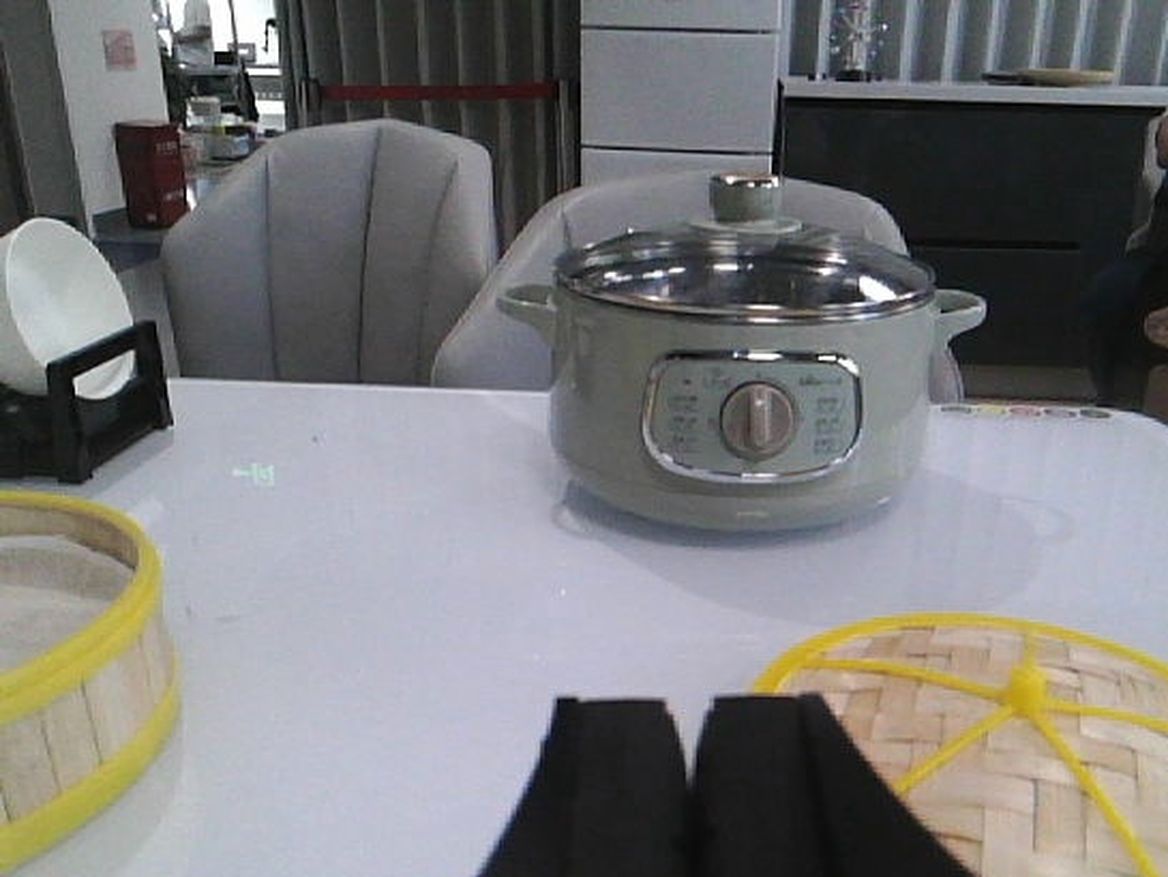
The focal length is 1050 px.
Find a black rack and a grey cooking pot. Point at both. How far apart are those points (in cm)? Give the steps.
Black rack: at (58, 438), depth ≈ 66.9 cm
Grey cooking pot: at (740, 363), depth ≈ 56.4 cm
Offset across the image ≈ 42.4 cm
Depth offset = 66.9 − 56.4 = 10.5 cm
Total distance = √(offset across the image² + depth offset²) = √(42.4² + 10.5²) = 43.7 cm
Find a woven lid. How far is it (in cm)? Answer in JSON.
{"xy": [1111, 794], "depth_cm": 36.9}
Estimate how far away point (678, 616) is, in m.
0.547
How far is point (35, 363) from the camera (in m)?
0.663
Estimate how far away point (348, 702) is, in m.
0.467
